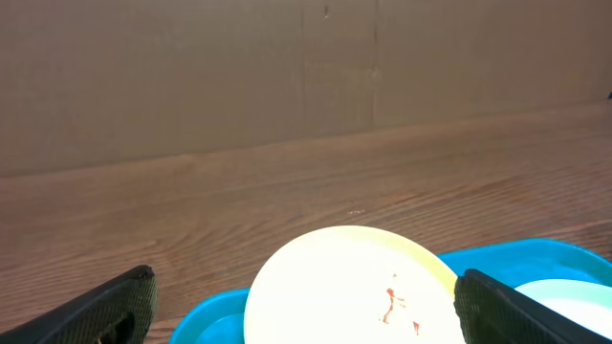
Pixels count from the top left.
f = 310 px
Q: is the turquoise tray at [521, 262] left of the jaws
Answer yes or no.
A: no
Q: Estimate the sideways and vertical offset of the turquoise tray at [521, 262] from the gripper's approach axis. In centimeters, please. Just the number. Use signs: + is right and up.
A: [22.5, -15.3]
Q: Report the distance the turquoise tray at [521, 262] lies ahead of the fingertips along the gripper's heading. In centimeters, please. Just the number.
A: 17.8
